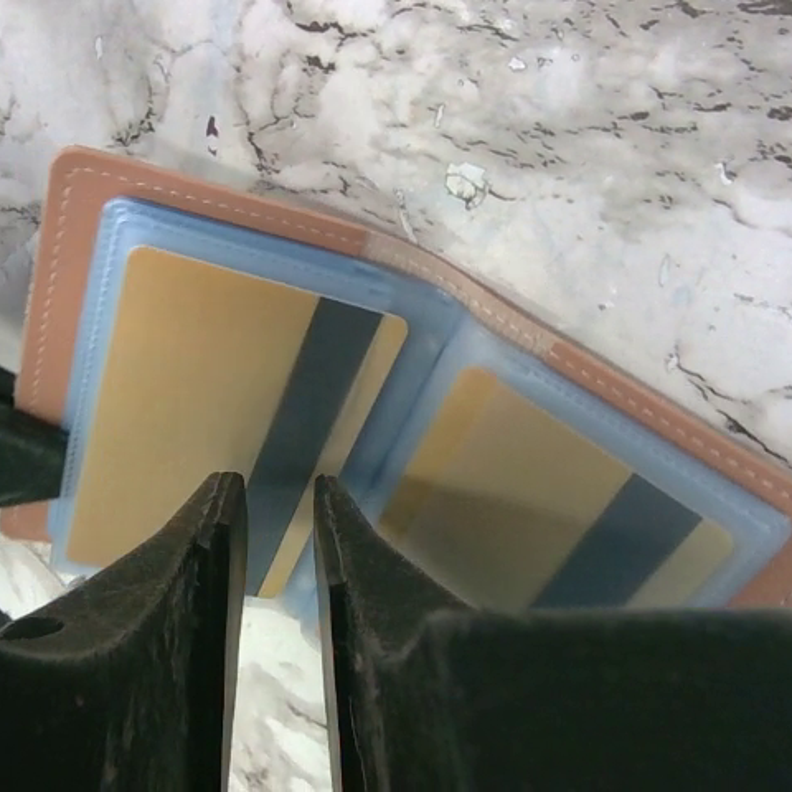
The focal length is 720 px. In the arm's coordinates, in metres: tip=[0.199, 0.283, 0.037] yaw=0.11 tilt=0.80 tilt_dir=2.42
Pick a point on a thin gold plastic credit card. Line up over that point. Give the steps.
Thin gold plastic credit card: pixel (179, 398)
Where the gripper would land: (296, 479)
Gap right in the picture ≈ -0.018 m
Gap up in the picture ≈ 0.019 m
Picture right, in the arm's axes = (cos(yaw), sin(yaw)) = (cos(0.11), sin(0.11)) = (0.994, 0.110)
Picture up, in the arm's axes = (-sin(yaw), cos(yaw)) = (-0.110, 0.994)
Move = gap right × picture right + gap up × picture up = -0.018 × (0.994, 0.110) + 0.019 × (-0.110, 0.994) = (-0.020, 0.017) m
Target = tip + move = (0.199, 0.283) + (-0.020, 0.017) = (0.179, 0.300) m
Distance to move = √((-0.020)² + 0.017²) = 0.026 m
Lined up to begin with (within 0.02 m)? 0.026 ≥ 0.02, so no
